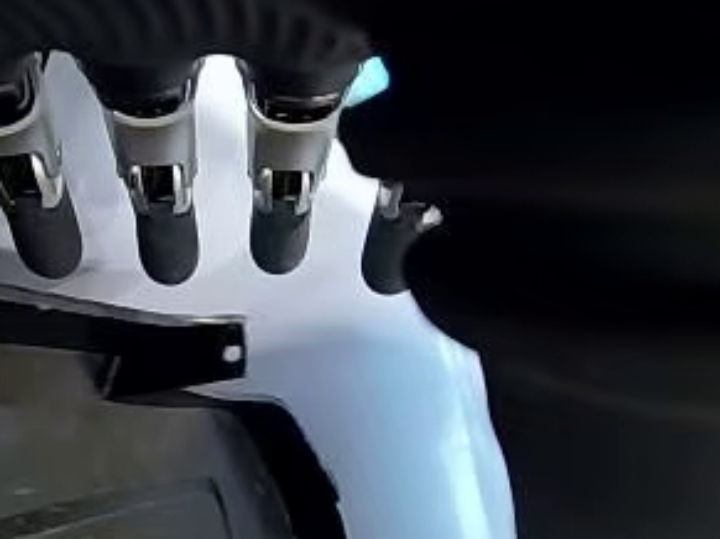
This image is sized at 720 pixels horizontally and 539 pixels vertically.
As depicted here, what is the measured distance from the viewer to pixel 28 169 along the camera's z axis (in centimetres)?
13.5

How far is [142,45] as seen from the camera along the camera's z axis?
8.1cm

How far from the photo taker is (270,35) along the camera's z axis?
79 mm

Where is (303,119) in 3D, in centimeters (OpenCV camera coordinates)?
(-1.1, -2.6, 15.0)

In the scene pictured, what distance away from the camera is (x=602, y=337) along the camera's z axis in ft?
0.204

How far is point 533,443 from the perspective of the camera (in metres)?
0.071

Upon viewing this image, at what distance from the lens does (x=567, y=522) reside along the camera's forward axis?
0.234 ft

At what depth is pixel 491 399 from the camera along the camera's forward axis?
74mm

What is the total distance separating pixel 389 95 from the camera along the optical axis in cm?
6.9

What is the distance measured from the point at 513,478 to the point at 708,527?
0.057 ft

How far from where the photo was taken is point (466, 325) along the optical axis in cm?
6.9

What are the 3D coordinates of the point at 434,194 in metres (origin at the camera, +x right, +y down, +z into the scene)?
(0.006, -0.006, 0.070)

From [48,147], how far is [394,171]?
0.287 feet

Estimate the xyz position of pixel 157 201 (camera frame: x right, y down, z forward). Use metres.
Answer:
(-0.042, -0.015, 0.164)
